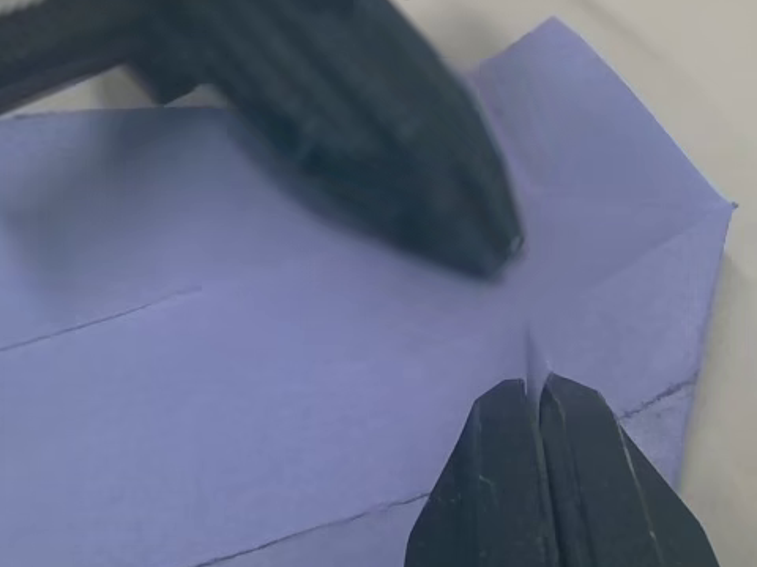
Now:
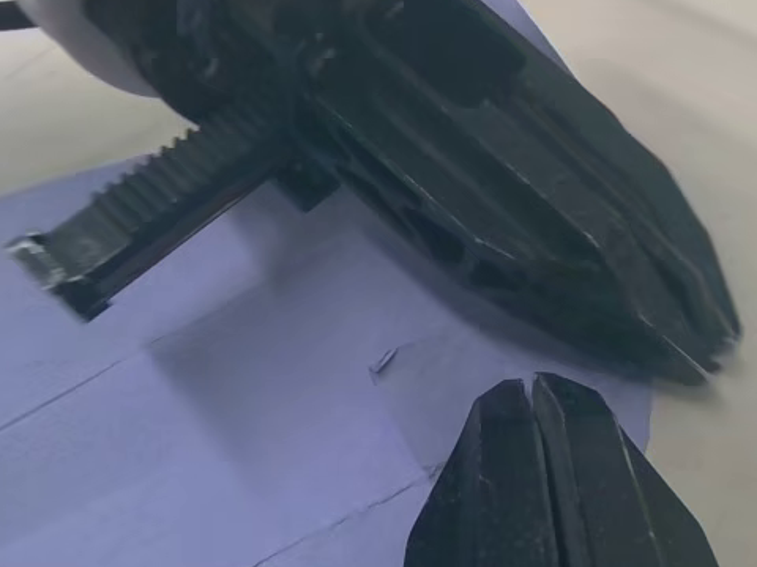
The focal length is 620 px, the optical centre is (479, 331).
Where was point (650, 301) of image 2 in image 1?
moved
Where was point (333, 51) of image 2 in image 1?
moved
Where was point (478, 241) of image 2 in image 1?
moved
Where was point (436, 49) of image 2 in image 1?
moved
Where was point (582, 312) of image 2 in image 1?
moved
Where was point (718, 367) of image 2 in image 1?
moved
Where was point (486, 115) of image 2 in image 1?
moved
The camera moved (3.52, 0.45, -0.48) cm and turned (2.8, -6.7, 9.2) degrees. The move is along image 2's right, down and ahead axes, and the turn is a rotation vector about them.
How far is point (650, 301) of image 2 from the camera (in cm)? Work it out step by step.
Match in image 1: it moved, so can't triangulate
Estimated depth ≈ 8.9 cm
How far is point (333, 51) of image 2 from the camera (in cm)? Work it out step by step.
Match in image 1: it moved, so can't triangulate
Estimated depth ≈ 9.3 cm
